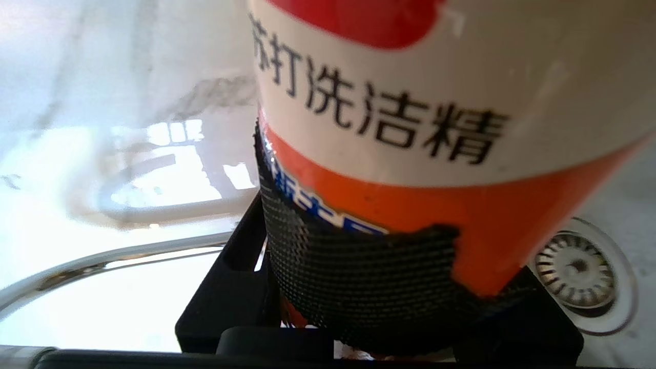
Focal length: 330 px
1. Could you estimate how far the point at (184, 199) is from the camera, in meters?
0.437
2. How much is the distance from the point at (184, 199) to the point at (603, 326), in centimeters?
48.5
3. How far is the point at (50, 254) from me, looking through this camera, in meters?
0.425
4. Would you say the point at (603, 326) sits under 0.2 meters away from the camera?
no
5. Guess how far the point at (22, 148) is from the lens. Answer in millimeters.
375
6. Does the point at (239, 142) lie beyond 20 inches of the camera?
no
